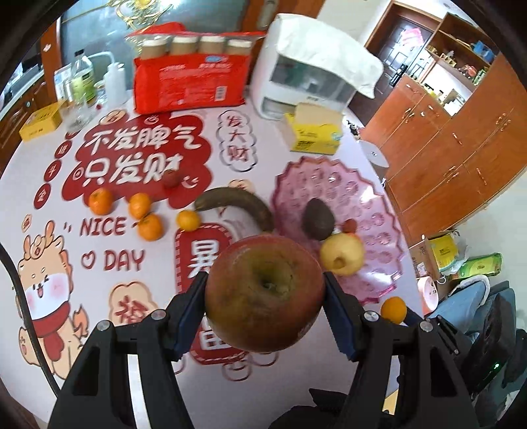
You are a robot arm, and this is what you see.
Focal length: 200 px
larger camera distance the dark avocado or the yellow tissue box near [302, 137] = yellow tissue box
gripper opening for the dark avocado (cm) = 5.4
distance from camera to the apple near [264, 291] (cm) = 8.2
